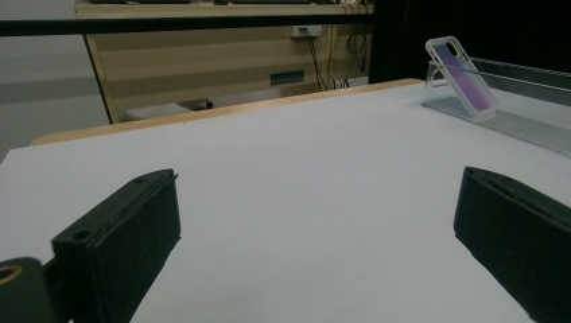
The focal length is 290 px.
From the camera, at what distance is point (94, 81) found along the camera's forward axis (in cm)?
120.5

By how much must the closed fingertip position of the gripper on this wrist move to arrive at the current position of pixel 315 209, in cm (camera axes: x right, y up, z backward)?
(1.6, -3.4, -14.2)

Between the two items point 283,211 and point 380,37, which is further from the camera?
point 380,37

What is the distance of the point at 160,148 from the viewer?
1.158 ft

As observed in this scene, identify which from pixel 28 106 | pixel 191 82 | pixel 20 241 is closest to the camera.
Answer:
pixel 20 241

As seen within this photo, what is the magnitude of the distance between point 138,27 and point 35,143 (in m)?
0.693

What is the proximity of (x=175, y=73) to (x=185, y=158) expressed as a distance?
3.878 feet

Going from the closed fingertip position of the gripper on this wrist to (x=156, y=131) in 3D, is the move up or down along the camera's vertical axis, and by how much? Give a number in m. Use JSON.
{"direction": "up", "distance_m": 0.049}

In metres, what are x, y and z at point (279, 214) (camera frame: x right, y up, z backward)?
(-0.006, -0.045, -0.249)

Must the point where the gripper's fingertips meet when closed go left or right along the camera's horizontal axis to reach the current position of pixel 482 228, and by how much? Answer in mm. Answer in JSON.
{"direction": "right", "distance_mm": 47}

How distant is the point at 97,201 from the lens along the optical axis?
10.32 inches

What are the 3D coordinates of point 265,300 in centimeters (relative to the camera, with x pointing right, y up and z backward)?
(-1.2, -8.5, -17.7)

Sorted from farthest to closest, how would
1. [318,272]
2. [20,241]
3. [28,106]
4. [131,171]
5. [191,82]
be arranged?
[191,82] > [28,106] > [131,171] > [20,241] > [318,272]

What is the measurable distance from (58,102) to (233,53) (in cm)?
77.6

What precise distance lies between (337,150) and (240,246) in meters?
0.186

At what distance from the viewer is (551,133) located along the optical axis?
0.390 metres

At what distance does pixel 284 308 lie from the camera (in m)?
0.173

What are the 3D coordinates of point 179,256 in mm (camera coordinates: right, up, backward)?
(-76, -68, -207)

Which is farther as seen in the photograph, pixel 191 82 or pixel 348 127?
pixel 191 82

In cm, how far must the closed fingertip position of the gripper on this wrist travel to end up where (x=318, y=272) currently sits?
10.7

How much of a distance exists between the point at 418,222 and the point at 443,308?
79 mm

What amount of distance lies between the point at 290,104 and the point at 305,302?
0.372 m

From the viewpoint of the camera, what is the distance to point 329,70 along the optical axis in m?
1.763

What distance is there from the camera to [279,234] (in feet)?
0.746

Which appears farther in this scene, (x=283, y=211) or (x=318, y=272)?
(x=283, y=211)

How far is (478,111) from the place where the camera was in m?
0.429

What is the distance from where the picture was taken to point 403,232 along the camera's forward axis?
0.756ft
